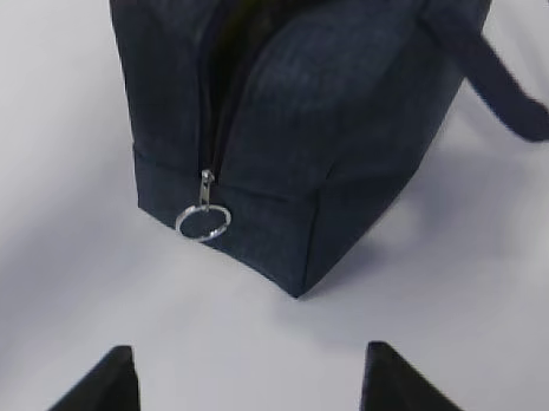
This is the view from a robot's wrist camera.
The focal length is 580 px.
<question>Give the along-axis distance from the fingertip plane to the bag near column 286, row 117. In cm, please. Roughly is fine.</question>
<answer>13 cm</answer>
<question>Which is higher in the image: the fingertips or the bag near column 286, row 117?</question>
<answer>the bag near column 286, row 117</answer>
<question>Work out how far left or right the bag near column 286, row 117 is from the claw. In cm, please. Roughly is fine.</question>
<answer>2 cm right</answer>
